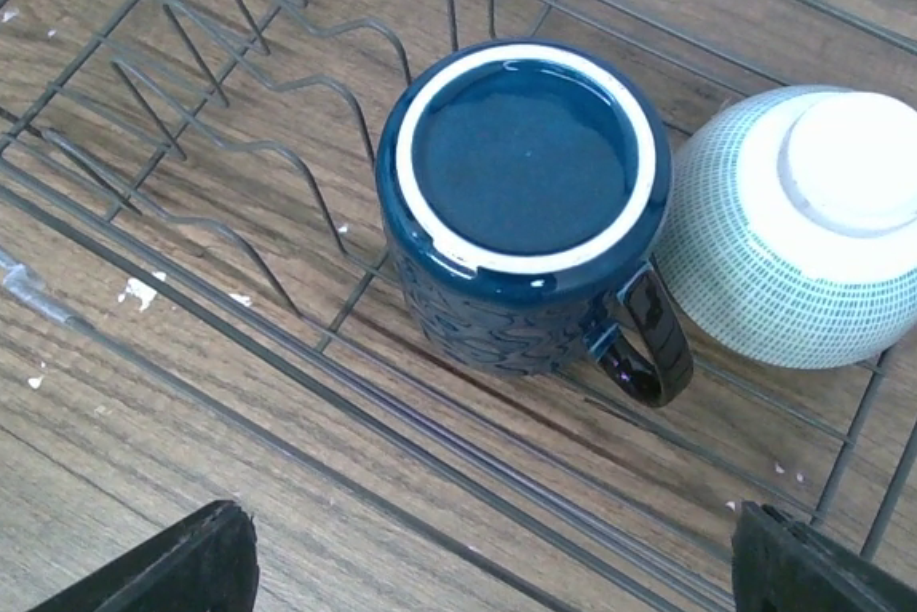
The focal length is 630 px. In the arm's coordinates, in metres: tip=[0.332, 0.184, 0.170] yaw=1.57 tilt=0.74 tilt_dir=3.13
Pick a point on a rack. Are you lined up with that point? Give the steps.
Rack: pixel (178, 96)
Spot straight below the gripper: (489, 523)
Error right in the picture ≈ -0.149 m
Error up in the picture ≈ 0.190 m
Picture right, in the arm's axes = (cos(yaw), sin(yaw)) = (cos(1.57), sin(1.57)) = (0.001, 1.000)
Picture up, in the arm's axes = (-sin(yaw), cos(yaw)) = (-1.000, 0.001)
Move = error right × picture right + error up × picture up = -0.149 × (0.001, 1.000) + 0.190 × (-1.000, 0.001) = (-0.190, -0.149) m
Goal = tip + move = (0.332, 0.184) + (-0.190, -0.149) = (0.142, 0.035) m
Length of the move = √((-0.190)² + (-0.149)²) = 0.241 m
Lined up (within 0.02 m)? 0.241 ≥ 0.02, so no
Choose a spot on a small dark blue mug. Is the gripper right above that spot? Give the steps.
Small dark blue mug: pixel (523, 171)
Spot straight below the gripper: (489, 523)
Error right in the picture ≈ 0.007 m
Error up in the picture ≈ 0.092 m
Picture right, in the arm's axes = (cos(yaw), sin(yaw)) = (cos(1.57), sin(1.57)) = (0.001, 1.000)
Picture up, in the arm's axes = (-sin(yaw), cos(yaw)) = (-1.000, 0.001)
Move = error right × picture right + error up × picture up = 0.007 × (0.001, 1.000) + 0.092 × (-1.000, 0.001) = (-0.092, 0.007) m
Goal = tip + move = (0.332, 0.184) + (-0.092, 0.007) = (0.240, 0.191) m
Length of the move = √((-0.092)² + 0.007²) = 0.092 m
Lined up (within 0.02 m)? 0.092 ≥ 0.02, so no
